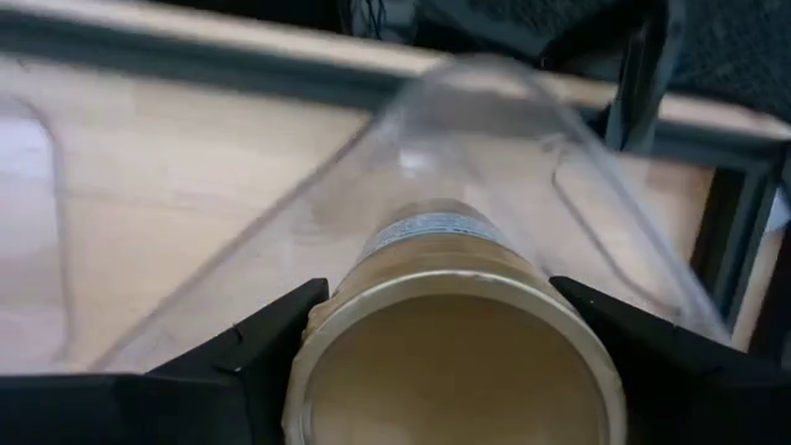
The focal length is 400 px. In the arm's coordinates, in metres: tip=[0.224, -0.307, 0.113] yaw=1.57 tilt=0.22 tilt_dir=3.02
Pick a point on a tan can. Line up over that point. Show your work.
Tan can: at (456, 324)
Spot straight below the gripper: (435, 293)
Error right in the image ≈ 0.000 m
Error up in the image ≈ 0.006 m (measured parallel to the ground, though from here the point appears below the landing spot)
Image right, in the arm's axes = (cos(yaw), sin(yaw)) = (cos(1.57), sin(1.57)) = (0.001, 1.000)
Image up, in the arm's axes = (-sin(yaw), cos(yaw)) = (-1.000, 0.001)
Move = error right × image right + error up × image up = 0.000 × (0.001, 1.000) + 0.006 × (-1.000, 0.001) = (-0.006, 0.000) m
Target = tip + move = (0.224, -0.307) + (-0.006, 0.000) = (0.218, -0.307) m
Length of the move = √((-0.006)² + 0.000²) = 0.006 m
Lined up already (within 0.02 m)? 0.006 < 0.02, so yes
